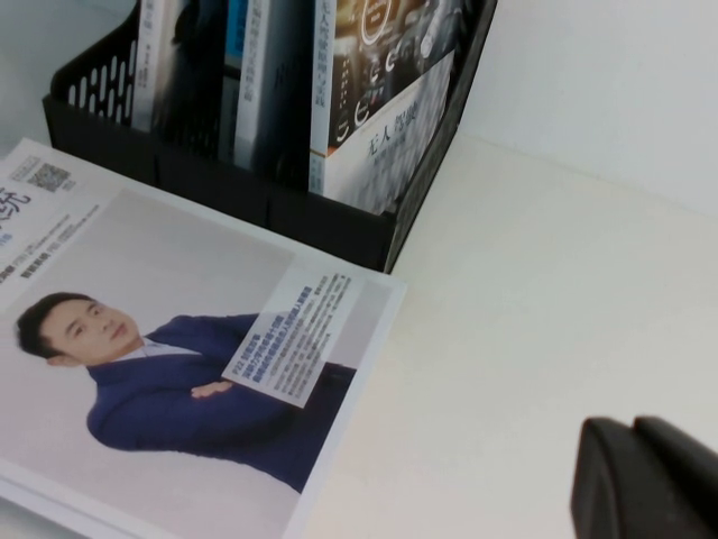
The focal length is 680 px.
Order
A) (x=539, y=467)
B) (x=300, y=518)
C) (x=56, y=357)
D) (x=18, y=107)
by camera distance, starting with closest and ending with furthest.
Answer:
1. (x=300, y=518)
2. (x=56, y=357)
3. (x=539, y=467)
4. (x=18, y=107)

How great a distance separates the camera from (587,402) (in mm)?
468

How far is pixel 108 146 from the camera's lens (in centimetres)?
45.9

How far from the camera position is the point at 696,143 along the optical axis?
59.1 centimetres

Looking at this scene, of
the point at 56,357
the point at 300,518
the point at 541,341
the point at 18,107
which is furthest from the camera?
the point at 18,107

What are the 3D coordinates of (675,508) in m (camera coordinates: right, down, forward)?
(0.040, 0.028, 0.086)

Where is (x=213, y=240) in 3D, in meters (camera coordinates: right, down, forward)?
(-0.095, -0.029, 0.451)

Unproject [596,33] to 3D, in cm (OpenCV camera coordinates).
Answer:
(19.5, -20.5, 55.8)

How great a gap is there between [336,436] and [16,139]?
14.41 inches

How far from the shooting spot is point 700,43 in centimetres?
53.7

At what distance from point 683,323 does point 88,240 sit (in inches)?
17.28

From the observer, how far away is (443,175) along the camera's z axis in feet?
1.993

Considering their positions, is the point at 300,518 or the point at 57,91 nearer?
the point at 300,518

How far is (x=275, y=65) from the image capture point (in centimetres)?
43.9

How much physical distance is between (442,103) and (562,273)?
0.174 m

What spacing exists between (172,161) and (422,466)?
0.253 meters

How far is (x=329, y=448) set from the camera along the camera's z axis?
363mm

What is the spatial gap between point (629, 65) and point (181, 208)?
38.2 cm

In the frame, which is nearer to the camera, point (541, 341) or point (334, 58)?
point (334, 58)

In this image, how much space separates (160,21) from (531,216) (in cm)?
33.3

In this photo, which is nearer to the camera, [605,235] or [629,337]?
[629,337]

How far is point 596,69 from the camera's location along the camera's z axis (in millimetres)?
577

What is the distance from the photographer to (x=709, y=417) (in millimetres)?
476
